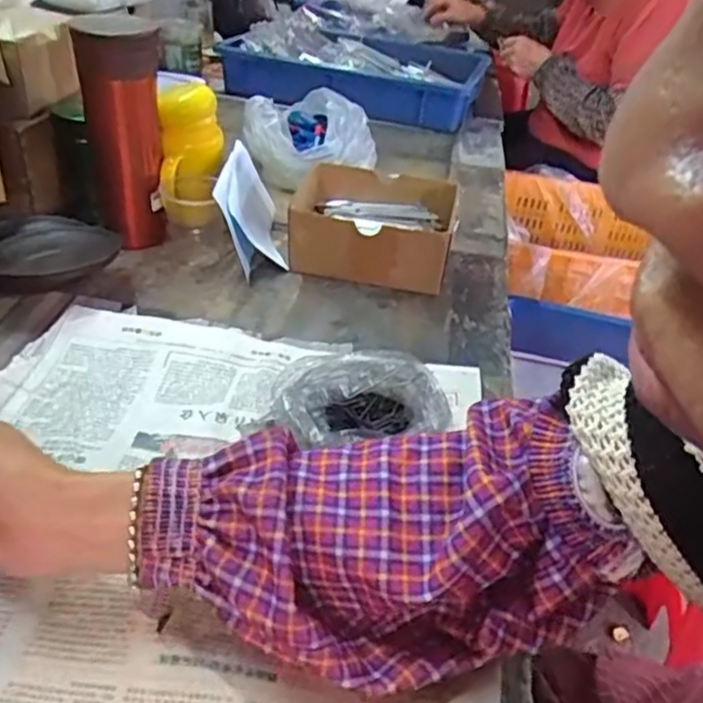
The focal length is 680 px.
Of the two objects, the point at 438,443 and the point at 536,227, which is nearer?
the point at 438,443

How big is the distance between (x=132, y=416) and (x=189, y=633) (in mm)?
187

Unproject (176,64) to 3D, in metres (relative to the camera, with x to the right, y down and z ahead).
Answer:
(-0.278, -0.457, 1.086)

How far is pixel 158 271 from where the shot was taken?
65.9 cm

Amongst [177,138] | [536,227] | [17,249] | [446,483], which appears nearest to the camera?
[446,483]

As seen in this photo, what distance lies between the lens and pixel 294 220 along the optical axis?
63.1cm

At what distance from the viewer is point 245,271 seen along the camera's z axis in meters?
0.673

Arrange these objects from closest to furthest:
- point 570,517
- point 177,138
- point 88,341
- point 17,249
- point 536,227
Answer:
point 570,517
point 88,341
point 17,249
point 177,138
point 536,227

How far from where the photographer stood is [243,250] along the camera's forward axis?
0.666 meters

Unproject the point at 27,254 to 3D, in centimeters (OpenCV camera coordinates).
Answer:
(-28.7, -8.6, 60.5)

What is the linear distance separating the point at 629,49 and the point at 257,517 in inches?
48.69

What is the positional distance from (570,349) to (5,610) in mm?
721

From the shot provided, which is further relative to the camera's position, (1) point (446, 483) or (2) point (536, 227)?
(2) point (536, 227)

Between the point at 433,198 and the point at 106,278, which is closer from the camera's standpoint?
the point at 106,278

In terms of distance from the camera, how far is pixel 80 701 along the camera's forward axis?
328mm

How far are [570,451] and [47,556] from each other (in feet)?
0.831

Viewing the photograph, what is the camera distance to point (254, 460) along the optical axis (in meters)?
0.342

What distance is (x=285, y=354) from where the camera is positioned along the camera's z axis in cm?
56.8

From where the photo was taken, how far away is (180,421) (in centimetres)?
49.6

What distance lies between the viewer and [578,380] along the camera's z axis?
1.010 ft

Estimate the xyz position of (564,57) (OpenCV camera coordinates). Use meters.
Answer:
(0.432, -0.597, 1.385)

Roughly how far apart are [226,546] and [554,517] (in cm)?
15.5

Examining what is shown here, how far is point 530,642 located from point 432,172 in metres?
0.746
